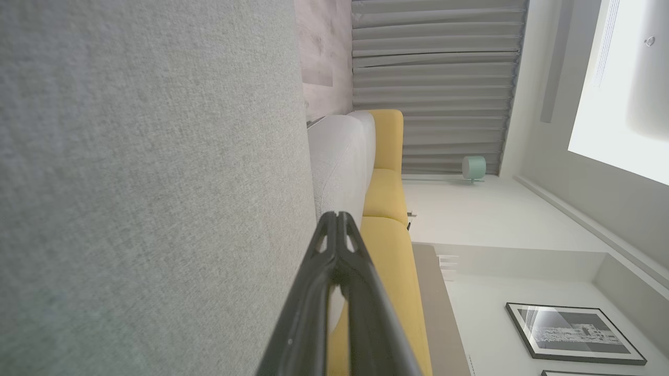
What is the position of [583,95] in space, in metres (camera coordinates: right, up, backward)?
(2.380, 0.985, -2.315)

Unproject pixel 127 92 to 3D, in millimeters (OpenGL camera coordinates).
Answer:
(-85, 44, -102)

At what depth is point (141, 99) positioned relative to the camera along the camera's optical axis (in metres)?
0.108

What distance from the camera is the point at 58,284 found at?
0.267 feet

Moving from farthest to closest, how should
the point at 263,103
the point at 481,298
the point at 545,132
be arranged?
the point at 545,132
the point at 481,298
the point at 263,103

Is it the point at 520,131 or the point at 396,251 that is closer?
the point at 396,251

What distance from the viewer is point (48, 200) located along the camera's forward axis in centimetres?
7.8

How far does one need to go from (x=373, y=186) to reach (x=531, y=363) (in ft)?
5.178

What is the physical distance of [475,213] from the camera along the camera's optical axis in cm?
247.8

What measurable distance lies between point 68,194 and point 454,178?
12.626 ft

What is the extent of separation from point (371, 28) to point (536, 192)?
2799mm

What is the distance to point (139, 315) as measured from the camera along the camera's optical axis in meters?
0.110

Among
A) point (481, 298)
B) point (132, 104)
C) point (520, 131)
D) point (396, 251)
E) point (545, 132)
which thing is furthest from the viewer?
point (520, 131)

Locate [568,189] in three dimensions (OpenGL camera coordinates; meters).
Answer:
(2.404, 0.092, -2.532)

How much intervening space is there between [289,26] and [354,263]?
31.4 centimetres

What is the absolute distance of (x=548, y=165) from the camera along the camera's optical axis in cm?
286.8

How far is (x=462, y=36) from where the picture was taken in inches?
118.84

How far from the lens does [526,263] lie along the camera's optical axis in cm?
192.9

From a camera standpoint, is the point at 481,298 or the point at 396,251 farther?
the point at 481,298

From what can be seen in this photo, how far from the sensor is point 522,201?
270.9 centimetres

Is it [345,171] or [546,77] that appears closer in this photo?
[345,171]

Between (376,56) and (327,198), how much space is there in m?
3.246

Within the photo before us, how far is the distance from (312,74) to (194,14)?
5.304 ft
